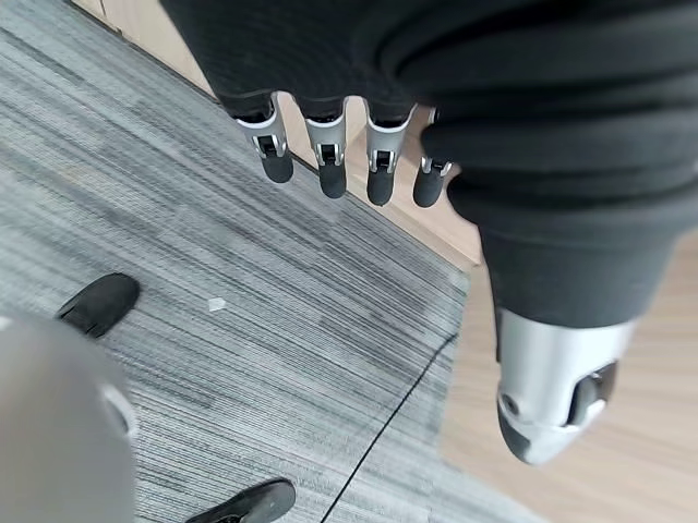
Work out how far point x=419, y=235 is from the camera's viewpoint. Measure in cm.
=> I'd estimate 81 centimetres.
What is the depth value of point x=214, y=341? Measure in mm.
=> I'd estimate 613 millimetres.
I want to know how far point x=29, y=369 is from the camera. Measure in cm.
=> The camera is 21 centimetres from point x=29, y=369.
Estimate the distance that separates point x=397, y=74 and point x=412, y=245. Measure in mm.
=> ~756 millimetres
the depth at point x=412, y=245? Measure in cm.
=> Close to 81 centimetres.
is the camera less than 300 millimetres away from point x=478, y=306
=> no
